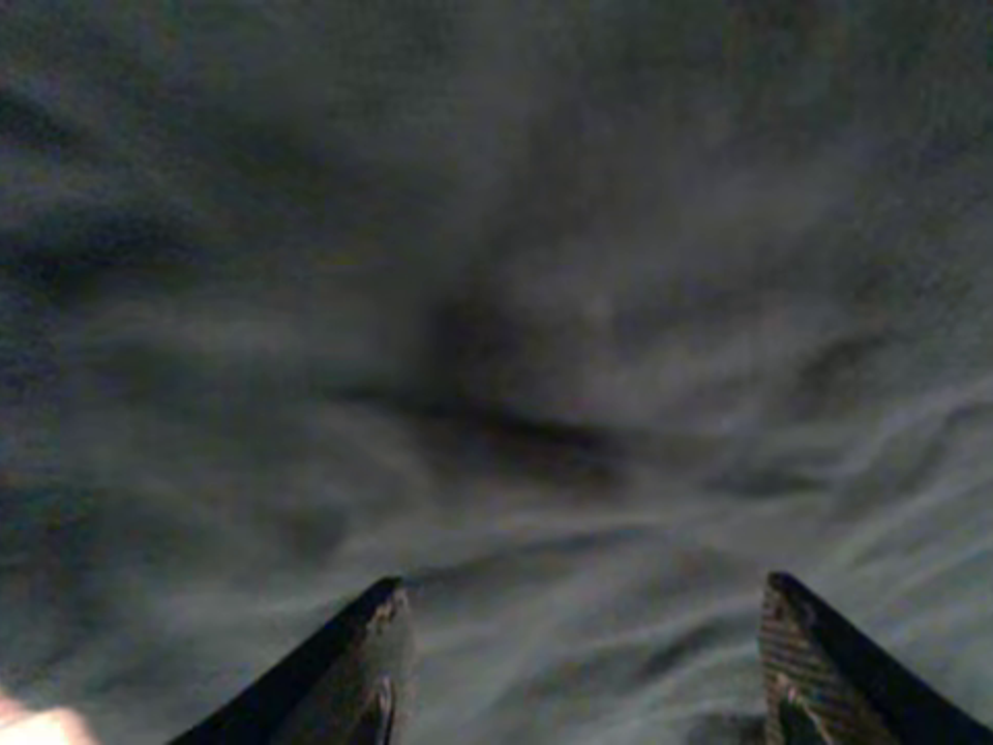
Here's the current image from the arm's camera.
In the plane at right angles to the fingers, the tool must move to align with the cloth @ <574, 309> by 0.2 centimeters left and 3.8 centimeters up.
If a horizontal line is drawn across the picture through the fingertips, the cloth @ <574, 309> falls above it.
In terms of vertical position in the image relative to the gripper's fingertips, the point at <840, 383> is further up.
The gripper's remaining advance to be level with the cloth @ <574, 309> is 2.1 centimeters.
